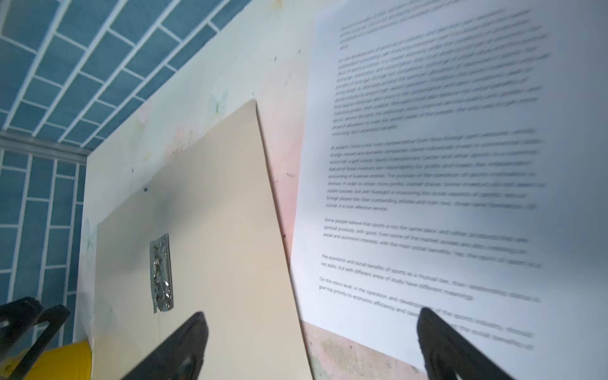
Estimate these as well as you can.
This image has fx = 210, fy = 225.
How far back from the lens is point (103, 173)? (Unit: millimetres) Reply in plain English.
=> Point (103, 173) has a depth from the camera of 504 millimeters.
For this image, determine the depth of point (297, 38). (Unit: millimetres) Reply in plain English.
=> The distance from the camera to point (297, 38) is 246 millimeters.
Is point (214, 185) out past 600 millimeters from the camera? Answer yes or no.
=> No.
Which is nearer in depth, point (545, 222) or point (96, 296)? Reply in plain English.
=> Of the two, point (545, 222) and point (96, 296), the one nearest the camera is point (545, 222).
Compute the depth of point (473, 255) in camera coordinates. (Unit: millimetres) Reply in plain English.
=> The scene depth at point (473, 255) is 142 millimeters.
Measure how far point (455, 112) and point (545, 222) are from each other. (Unit: millimetres) Reply in plain English.
=> Between point (455, 112) and point (545, 222), the distance is 86 millimeters.
